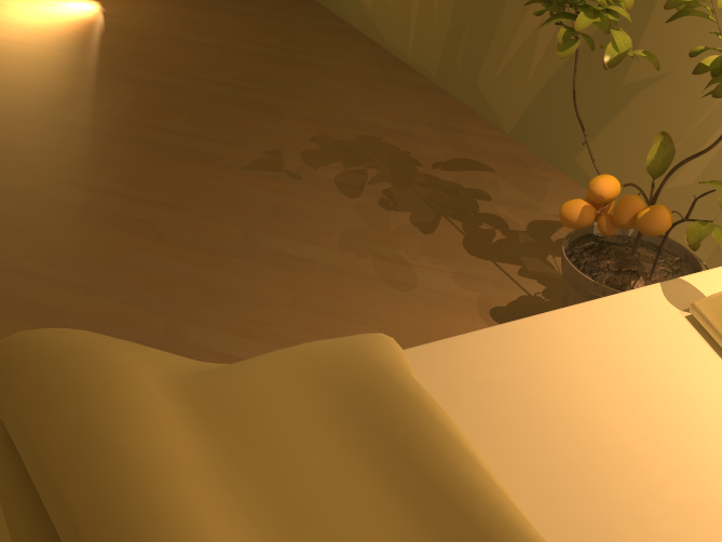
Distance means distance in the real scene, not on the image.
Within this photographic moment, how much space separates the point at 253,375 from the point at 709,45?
147cm

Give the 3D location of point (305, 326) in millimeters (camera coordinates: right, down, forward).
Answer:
(-112, 113, 1951)

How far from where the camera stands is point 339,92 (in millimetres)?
3008

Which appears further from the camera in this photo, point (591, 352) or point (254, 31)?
point (254, 31)

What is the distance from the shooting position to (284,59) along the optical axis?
3.20 metres

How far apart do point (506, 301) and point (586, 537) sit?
1.08 metres

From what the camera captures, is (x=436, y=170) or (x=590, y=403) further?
(x=436, y=170)

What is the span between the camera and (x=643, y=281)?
5.77ft

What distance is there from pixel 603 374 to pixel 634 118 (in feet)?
4.14

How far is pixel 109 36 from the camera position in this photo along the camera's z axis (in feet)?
10.7

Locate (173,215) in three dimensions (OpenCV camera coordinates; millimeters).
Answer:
(-449, -133, 2276)

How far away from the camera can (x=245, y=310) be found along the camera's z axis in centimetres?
198

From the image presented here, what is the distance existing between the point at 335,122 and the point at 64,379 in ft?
6.19

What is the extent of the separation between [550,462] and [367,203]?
1.36 m

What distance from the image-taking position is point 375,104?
2.95 meters

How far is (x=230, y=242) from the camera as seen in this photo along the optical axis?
7.21 feet

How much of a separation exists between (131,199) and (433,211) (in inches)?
29.5

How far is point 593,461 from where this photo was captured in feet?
3.71

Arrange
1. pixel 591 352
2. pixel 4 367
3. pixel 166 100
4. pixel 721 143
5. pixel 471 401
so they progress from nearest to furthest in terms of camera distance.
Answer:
pixel 4 367 < pixel 471 401 < pixel 591 352 < pixel 721 143 < pixel 166 100

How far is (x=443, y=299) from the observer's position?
2.08 m

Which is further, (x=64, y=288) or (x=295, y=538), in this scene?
(x=64, y=288)

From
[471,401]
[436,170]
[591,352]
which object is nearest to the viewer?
[471,401]

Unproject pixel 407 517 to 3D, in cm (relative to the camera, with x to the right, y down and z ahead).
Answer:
(5, 25, 97)
